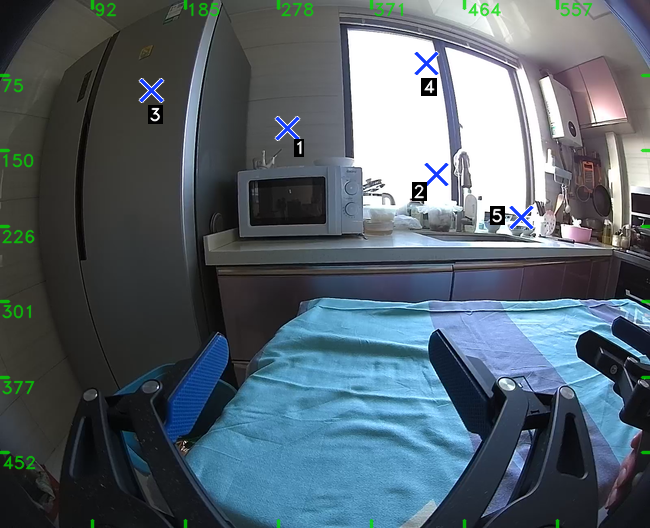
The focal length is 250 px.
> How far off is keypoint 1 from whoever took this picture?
112.1cm.
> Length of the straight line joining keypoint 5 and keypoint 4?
123.6cm.
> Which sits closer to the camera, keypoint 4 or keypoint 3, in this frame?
Keypoint 3.
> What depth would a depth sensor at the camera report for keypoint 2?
131.6cm.
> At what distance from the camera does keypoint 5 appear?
135.4cm.
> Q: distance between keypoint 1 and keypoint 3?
74.5cm.
